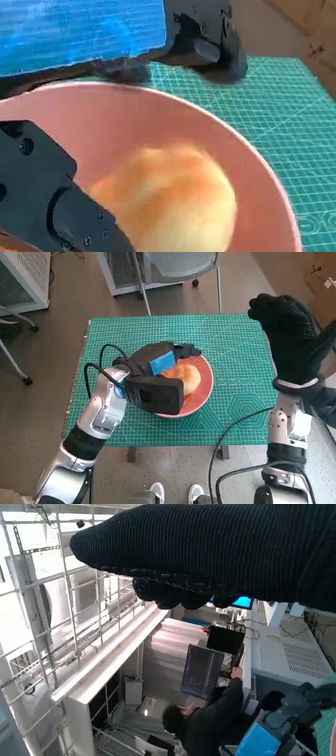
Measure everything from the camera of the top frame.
**Tell me the distance from the viewpoint to pixel (x=181, y=75). [cm]**
44.6 cm

**Say whether pixel (x=312, y=236) sits closer to the lens than pixel (x=101, y=140) does. Write 1 for yes and 0 for no.**
0

**What is the true 3D distance from pixel (x=181, y=75) to pixel (x=312, y=236)? [cm]**
23.8 cm

**Would pixel (x=322, y=46) be farther from the viewpoint than pixel (x=178, y=125)? Write 1 for yes and 0 for no.**
1

